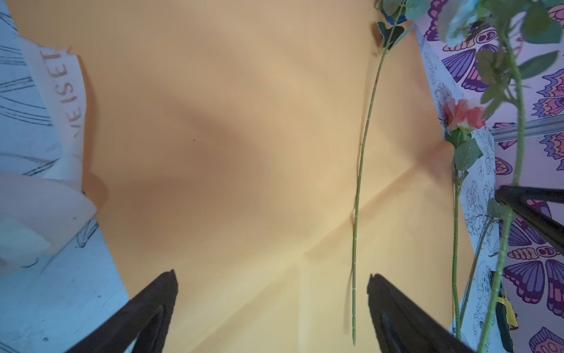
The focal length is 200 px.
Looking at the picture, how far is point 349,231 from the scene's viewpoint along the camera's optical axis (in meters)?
0.239

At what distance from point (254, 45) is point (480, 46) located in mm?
579

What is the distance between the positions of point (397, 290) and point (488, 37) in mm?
644

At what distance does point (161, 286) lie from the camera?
0.275ft

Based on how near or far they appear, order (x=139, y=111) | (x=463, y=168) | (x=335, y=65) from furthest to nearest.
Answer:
(x=463, y=168)
(x=335, y=65)
(x=139, y=111)

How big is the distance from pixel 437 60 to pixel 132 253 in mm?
652

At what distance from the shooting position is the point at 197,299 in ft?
0.484

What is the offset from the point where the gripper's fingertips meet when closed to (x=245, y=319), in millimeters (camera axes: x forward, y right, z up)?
(70, -20, -62)

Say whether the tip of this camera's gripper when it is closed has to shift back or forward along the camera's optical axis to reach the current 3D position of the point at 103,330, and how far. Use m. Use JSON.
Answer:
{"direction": "back", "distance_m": 0.031}

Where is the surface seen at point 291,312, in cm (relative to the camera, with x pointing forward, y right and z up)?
(18.7, 1.9, -12.4)

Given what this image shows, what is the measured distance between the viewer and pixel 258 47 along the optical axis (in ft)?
0.658

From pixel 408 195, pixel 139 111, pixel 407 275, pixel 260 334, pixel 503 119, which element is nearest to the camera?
pixel 139 111

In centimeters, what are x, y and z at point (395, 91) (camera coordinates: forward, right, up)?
(33.6, 21.2, 12.8)

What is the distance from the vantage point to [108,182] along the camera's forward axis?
0.421ft

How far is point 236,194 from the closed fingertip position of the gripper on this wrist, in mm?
89

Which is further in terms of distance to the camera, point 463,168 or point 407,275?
point 463,168

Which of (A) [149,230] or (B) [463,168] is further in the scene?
(B) [463,168]

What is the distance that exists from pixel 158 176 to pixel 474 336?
62.3 cm

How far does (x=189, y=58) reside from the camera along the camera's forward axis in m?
0.164

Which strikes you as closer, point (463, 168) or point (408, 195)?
point (408, 195)

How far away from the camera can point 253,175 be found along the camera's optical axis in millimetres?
182

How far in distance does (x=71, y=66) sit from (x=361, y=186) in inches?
11.45

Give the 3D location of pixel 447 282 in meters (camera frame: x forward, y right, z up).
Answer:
(0.359, 0.322, -0.187)

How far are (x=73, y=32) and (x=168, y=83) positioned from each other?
5.8cm

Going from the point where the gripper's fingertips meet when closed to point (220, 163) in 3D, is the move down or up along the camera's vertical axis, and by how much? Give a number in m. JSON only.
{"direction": "up", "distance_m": 0.058}

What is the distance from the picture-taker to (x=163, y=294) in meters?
0.085

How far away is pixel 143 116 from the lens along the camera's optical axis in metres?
0.142
